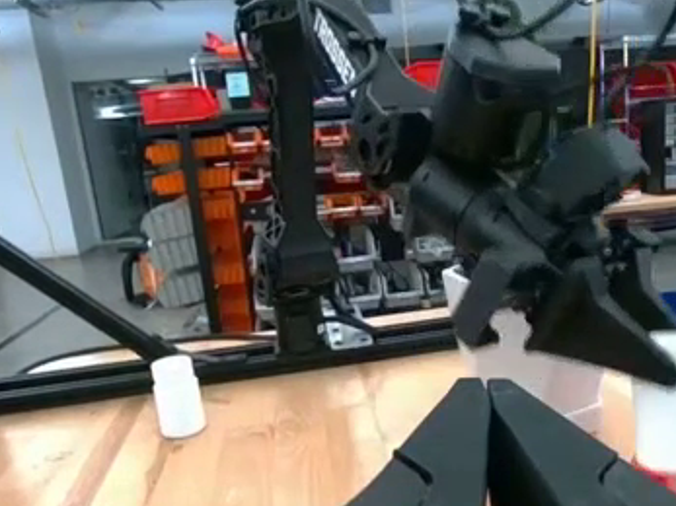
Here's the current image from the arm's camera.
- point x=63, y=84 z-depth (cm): 532
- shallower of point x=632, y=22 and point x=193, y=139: point x=193, y=139
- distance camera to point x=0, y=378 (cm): 78
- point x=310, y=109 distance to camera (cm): 66
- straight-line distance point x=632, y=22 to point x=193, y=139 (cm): 376
